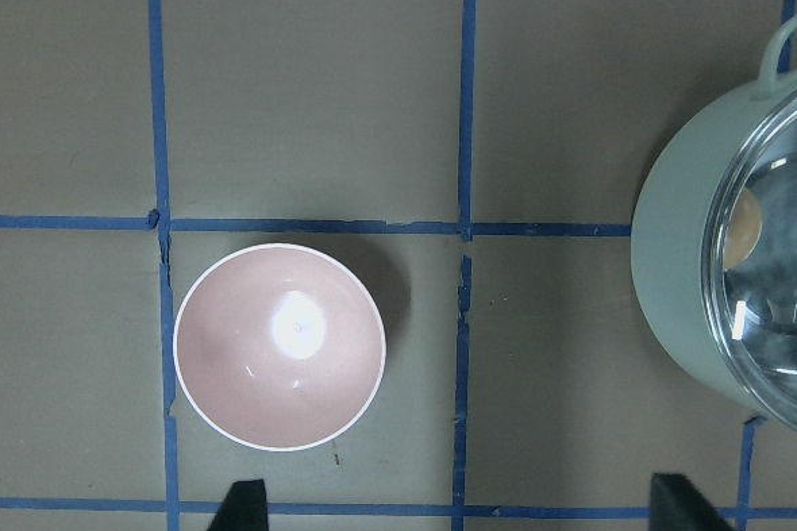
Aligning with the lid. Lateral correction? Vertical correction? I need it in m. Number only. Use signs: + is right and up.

0.253, 0.052

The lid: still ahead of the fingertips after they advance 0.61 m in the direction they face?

No.

